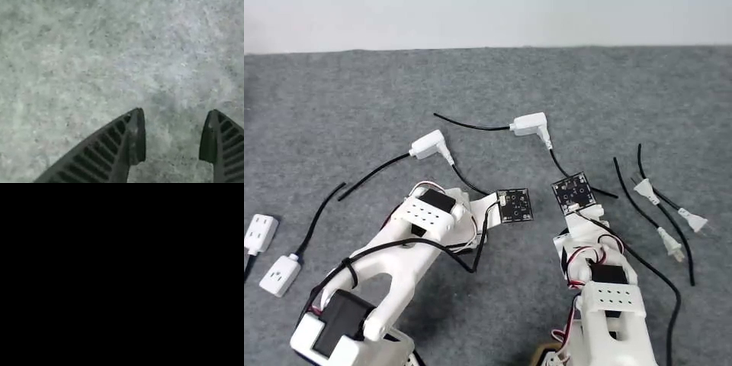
- the point at 240,100 depth estimate (centimetres): 15.2
- distance from camera to the point at 89,175 (centimetres): 10.0
- distance from camera to the point at 71,104 (centimetres): 14.6
- depth reading for the point at 174,144 (centimetres): 14.8
